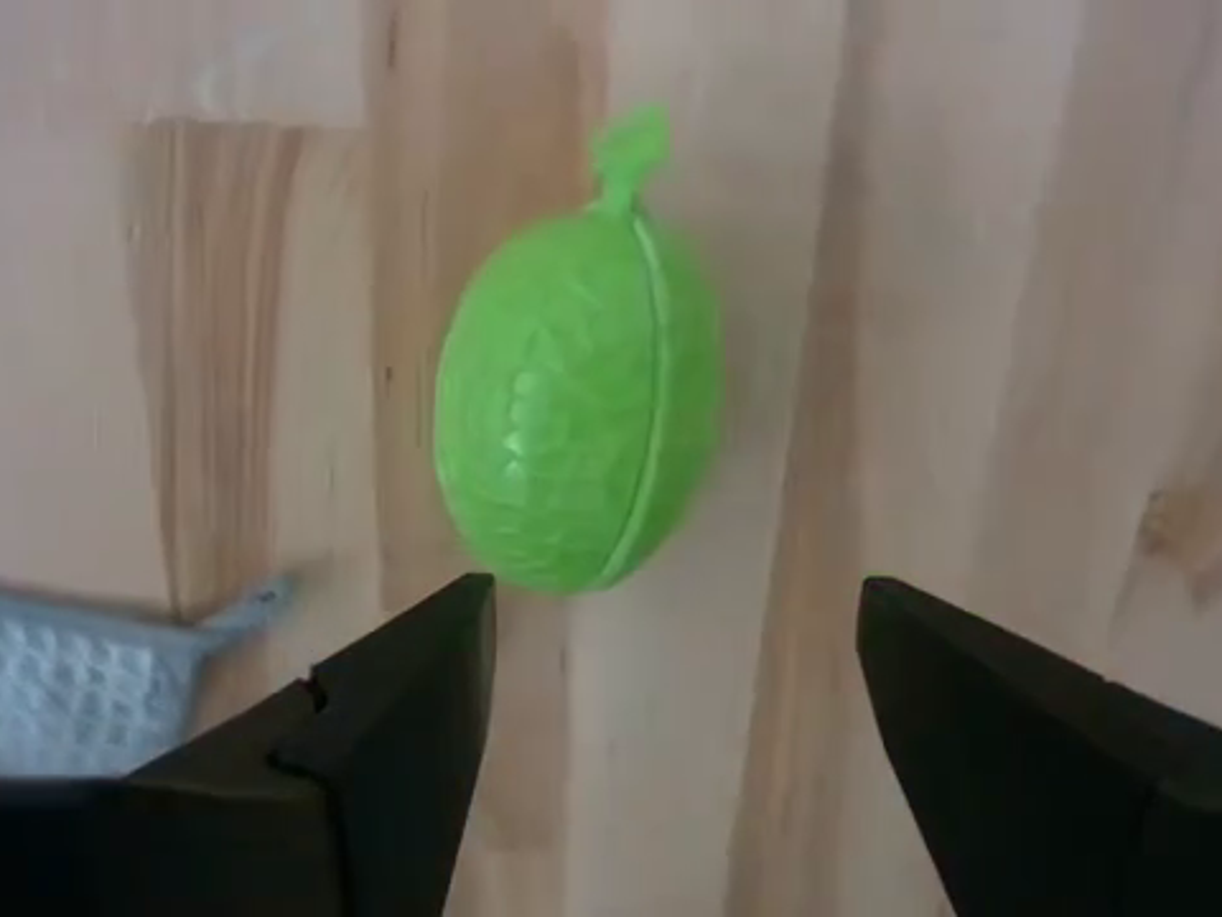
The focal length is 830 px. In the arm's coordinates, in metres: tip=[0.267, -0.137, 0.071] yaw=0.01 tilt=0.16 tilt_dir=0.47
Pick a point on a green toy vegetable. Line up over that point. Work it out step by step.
Green toy vegetable: pixel (579, 398)
Going straight down, the gripper lands at: (618, 491)
Offset right in the image ≈ -0.007 m
Offset up in the image ≈ 0.018 m
Image right, in the arm's axes = (cos(yaw), sin(yaw)) = (cos(0.01), sin(0.01)) = (1.000, 0.010)
Image up, in the arm's axes = (-sin(yaw), cos(yaw)) = (-0.010, 1.000)
Move = offset right × image right + offset up × image up = -0.007 × (1.000, 0.010) + 0.018 × (-0.010, 1.000) = (-0.007, 0.018) m
Target = tip + move = (0.267, -0.137) + (-0.007, 0.018) = (0.260, -0.119) m
Distance to move = √((-0.007)² + 0.018²) = 0.019 m
Lined up already (within 0.02 m)? 0.019 < 0.02, so yes
